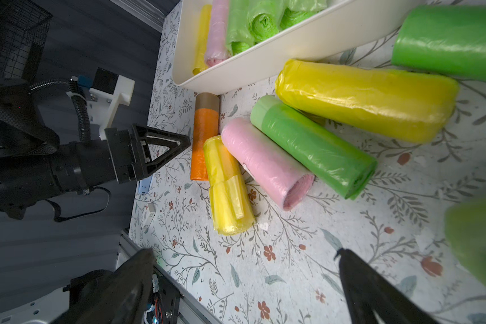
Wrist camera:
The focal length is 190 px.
Operator: To move the long roll @ (400,104) farther from the middle of the picture, which way would it have to go, left or right?
Robot: right
Operator: If this photo were rotated a quarter turn clockwise, would the long roll @ (400,104) end up above or below the pink roll @ (282,176)?
Robot: below
Operator: If the picture loses rows of pixels from its bottom, does the green roll @ (465,41) outlast the long roll @ (400,104)?
Robot: yes
Operator: Making a two-panel strip of the pink roll @ (282,176) and the green roll @ (465,41) arranged as they are in the photo, which panel goes on the left, the pink roll @ (282,176) or the green roll @ (465,41)?
Robot: the pink roll
